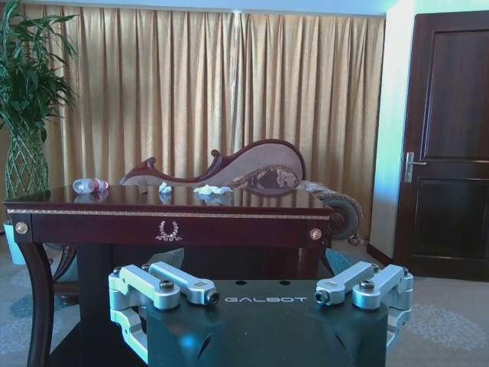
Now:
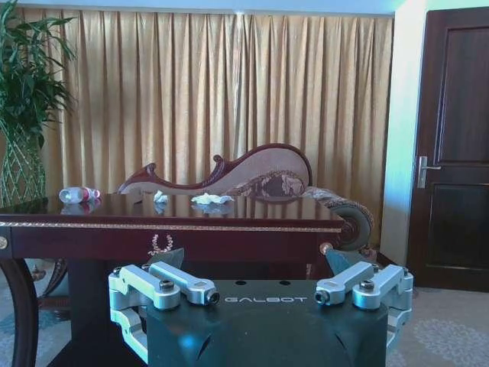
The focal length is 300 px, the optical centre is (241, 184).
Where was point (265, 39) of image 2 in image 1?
[261, 37]
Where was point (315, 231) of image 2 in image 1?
[306, 218]
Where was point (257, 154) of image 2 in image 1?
[253, 149]
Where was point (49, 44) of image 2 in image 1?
[51, 41]
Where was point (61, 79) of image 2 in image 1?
[63, 74]
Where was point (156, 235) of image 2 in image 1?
[163, 222]
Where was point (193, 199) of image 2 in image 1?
[195, 190]
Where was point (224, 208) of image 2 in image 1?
[223, 198]
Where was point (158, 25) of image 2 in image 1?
[157, 23]
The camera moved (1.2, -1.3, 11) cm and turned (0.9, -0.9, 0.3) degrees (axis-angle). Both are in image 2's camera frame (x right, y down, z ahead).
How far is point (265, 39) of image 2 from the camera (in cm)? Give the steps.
In image 1: (261, 37)
Lens distortion: small
Corrected for the turn = (261, 37) rotated by (-0.9, 0.9, -0.3) degrees = (265, 43)
Shift in y = 43 - 39 = 4 px, too small to triangulate
Depth by eye ≈ 299.3 cm
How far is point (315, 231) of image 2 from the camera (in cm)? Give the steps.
In image 1: (306, 218)
Lens distortion: small
Corrected for the turn = (306, 218) rotated by (-0.9, 0.9, -0.3) degrees = (311, 223)
Shift in y = 223 - 231 = -8 px, too small to triangulate
Depth by eye ≈ 98.1 cm
